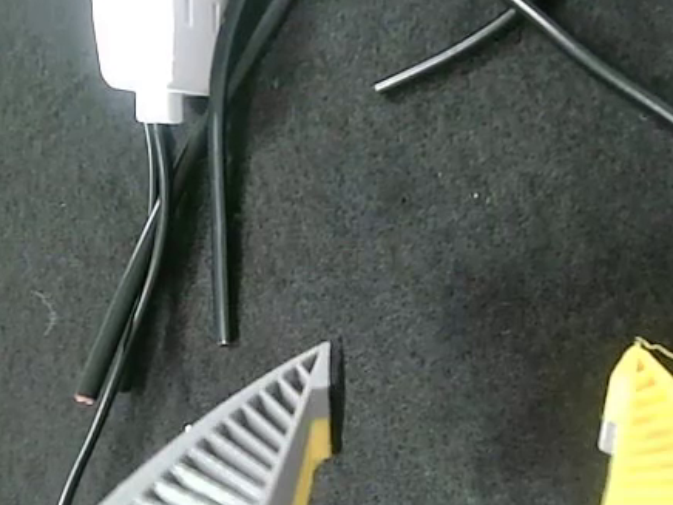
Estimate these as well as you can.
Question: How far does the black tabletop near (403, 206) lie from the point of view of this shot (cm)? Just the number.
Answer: 15

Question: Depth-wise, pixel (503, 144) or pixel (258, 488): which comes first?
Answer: pixel (258, 488)

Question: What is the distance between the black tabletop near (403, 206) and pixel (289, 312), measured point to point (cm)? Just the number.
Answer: 4

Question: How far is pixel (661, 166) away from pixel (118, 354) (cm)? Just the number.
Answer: 14

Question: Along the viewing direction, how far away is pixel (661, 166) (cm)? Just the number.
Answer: 13

